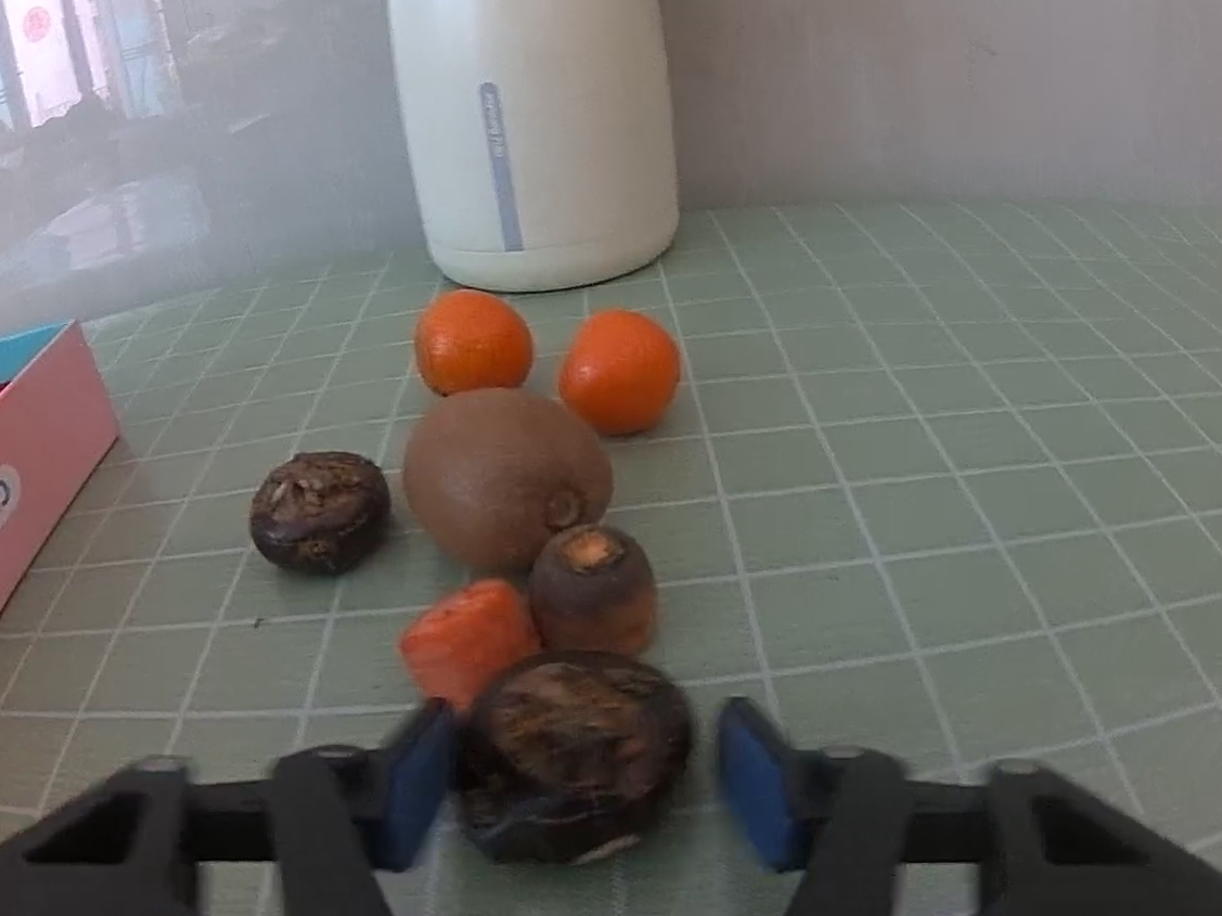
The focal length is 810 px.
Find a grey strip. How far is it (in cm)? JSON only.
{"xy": [486, 91], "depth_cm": 30.4}
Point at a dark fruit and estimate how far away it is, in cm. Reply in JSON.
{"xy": [317, 517], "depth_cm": 21.4}
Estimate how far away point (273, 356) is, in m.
0.352
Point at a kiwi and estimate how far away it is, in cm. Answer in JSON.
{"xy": [503, 468], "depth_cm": 19.2}
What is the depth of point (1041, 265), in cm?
34.5
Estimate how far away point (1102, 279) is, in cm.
33.4
